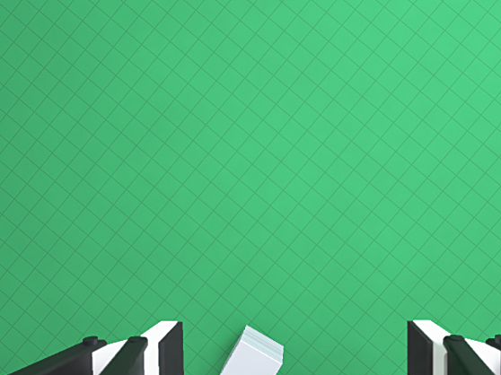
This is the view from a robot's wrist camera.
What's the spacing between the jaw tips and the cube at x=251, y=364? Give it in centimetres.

~4.5 centimetres

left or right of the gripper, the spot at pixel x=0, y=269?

Left

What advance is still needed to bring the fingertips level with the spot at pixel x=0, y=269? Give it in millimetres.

~58 millimetres

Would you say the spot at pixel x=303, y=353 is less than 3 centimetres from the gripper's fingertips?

No

